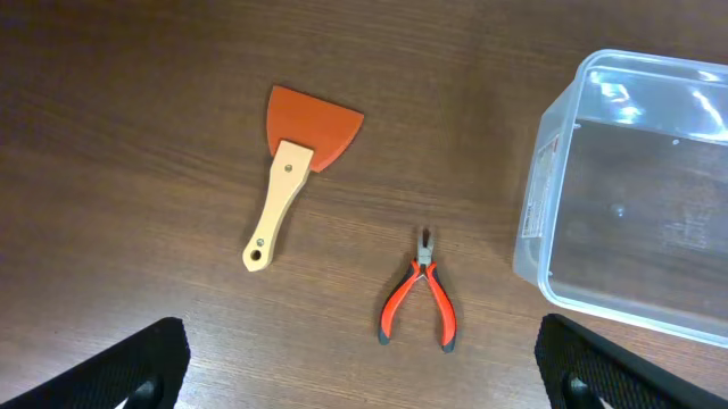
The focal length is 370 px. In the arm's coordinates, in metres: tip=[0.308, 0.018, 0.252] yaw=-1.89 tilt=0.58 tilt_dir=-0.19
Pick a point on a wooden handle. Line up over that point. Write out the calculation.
Wooden handle: at (291, 160)
Going straight down, the gripper lands at: (386, 271)
Gap right in the picture ~ -0.091 m
Gap up in the picture ~ 0.106 m
Picture right, in the arm's axes = (cos(yaw), sin(yaw)) = (cos(-1.89), sin(-1.89)) = (-0.314, -0.949)
Picture up, in the arm's axes = (-sin(yaw), cos(yaw)) = (0.949, -0.314)
Move = gap right * picture right + gap up * picture up = -0.091 * (-0.314, -0.949) + 0.106 * (0.949, -0.314) = (0.129, 0.053) m
Goal = tip + move = (0.308, 0.018) + (0.129, 0.053) = (0.437, 0.071) m
Distance to move = sqrt(0.129**2 + 0.053**2) = 0.139 m
Lined up before the move (within 0.02 m)? 0.139 >= 0.02, so no
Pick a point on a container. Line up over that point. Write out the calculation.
Container: at (622, 239)
Going straight down, the gripper lands at: (386, 271)
Gap right in the picture ~ 0.220 m
Gap up in the picture ~ 0.032 m
Picture right, in the arm's axes = (cos(yaw), sin(yaw)) = (cos(-1.89), sin(-1.89)) = (-0.314, -0.949)
Picture up, in the arm's axes = (-sin(yaw), cos(yaw)) = (0.949, -0.314)
Move = gap right * picture right + gap up * picture up = 0.220 * (-0.314, -0.949) + 0.032 * (0.949, -0.314) = (-0.039, -0.219) m
Goal = tip + move = (0.308, 0.018) + (-0.039, -0.219) = (0.269, -0.201) m
Distance to move = sqrt((-0.039)**2 + (-0.219)**2) = 0.222 m
Lined up before the move (within 0.02 m)? 0.222 >= 0.02, so no
